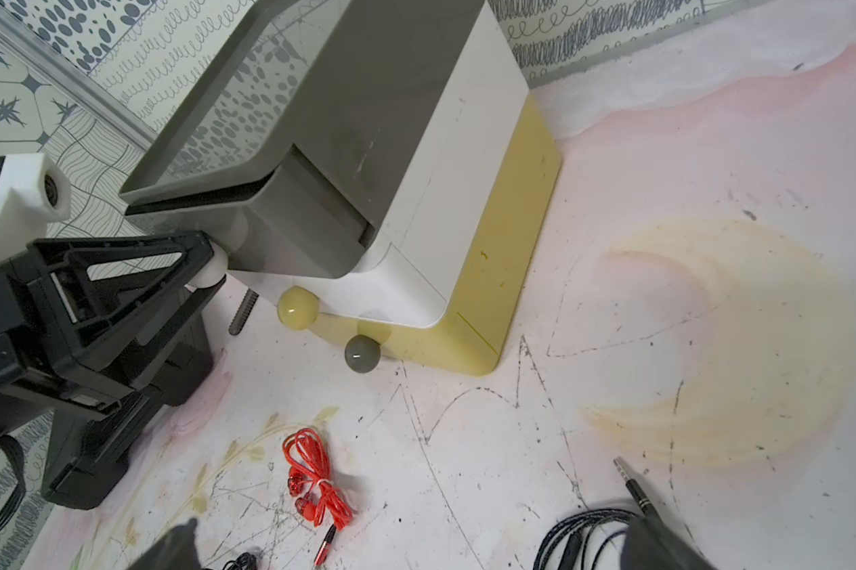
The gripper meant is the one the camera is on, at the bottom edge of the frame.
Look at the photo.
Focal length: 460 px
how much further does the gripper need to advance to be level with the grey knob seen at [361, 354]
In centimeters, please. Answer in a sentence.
Along the tool axis, the grey knob seen at [361, 354] sits beyond the tool tip by 23.2 centimeters.
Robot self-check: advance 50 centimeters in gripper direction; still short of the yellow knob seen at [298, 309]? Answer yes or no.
no
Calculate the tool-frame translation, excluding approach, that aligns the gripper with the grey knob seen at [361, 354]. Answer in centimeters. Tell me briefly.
Move 3.9 centimeters left and 11.4 centimeters down.
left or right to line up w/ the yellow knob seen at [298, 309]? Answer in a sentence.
The side of the gripper that the yellow knob seen at [298, 309] is on is the left.
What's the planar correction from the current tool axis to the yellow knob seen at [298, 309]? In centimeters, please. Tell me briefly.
Shift 7.9 centimeters left and 6.5 centimeters down.
